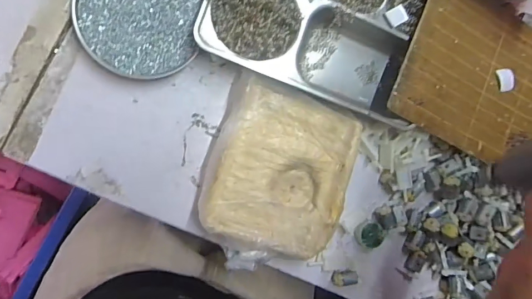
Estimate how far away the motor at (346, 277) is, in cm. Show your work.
Opposite edges: (330, 279), (358, 277)
Actual size ≈ 3.5 cm
Size in the image = √((358 - 330)² + (279 - 277)²) = 28 px
Focal length ≈ 390 px
Depth = focal length · actual size / size in the image = 390 · 3.5 / 28 = 48.8 cm
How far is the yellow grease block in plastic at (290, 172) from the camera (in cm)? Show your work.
Opposite edges: (293, 88), (233, 268)
Actual size ≈ 22.3 cm
Size in the image = √((293 - 233)² + (268 - 88)²) = 190 px
Depth = focal length · actual size / size in the image = 390 · 22.3 / 190 = 45.8 cm
